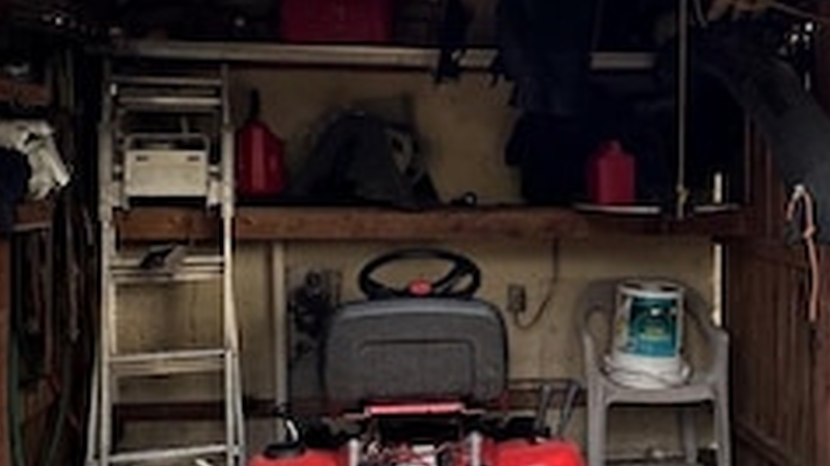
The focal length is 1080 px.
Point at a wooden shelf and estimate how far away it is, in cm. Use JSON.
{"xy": [418, 222], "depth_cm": 326.2}
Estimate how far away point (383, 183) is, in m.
3.356
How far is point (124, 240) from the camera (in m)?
3.159
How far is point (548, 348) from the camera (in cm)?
376.1
